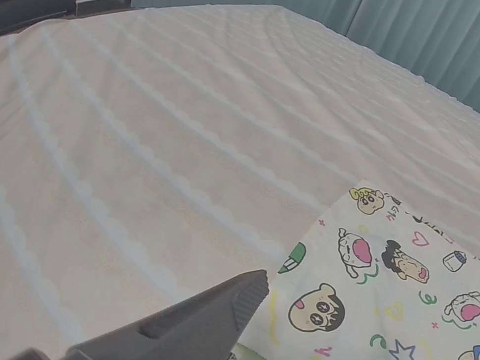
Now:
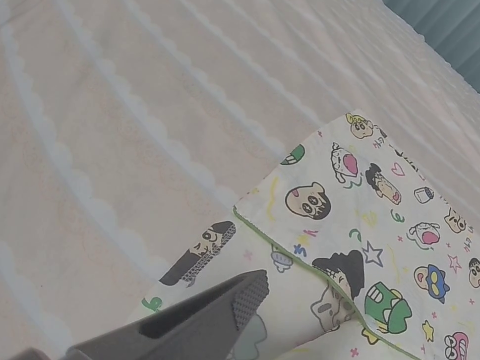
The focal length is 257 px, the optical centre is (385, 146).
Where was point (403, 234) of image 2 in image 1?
[438, 317]
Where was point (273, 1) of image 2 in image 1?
[257, 79]
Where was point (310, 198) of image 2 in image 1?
[319, 305]
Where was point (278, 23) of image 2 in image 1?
[264, 102]
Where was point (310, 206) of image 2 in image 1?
[320, 315]
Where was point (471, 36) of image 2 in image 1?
[469, 64]
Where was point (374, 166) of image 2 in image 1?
[391, 244]
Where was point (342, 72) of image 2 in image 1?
[340, 141]
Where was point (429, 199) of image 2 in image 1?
[461, 264]
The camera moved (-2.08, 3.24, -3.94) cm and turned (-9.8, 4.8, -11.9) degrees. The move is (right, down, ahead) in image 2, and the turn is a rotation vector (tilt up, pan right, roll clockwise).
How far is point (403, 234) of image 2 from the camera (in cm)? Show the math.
In image 1: (438, 317)
Lens distortion: too large to triangulate
Depth by eye: about 29.3 cm
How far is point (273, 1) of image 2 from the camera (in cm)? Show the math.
In image 1: (257, 79)
Lens distortion: too large to triangulate
Depth by eye: about 42.4 cm
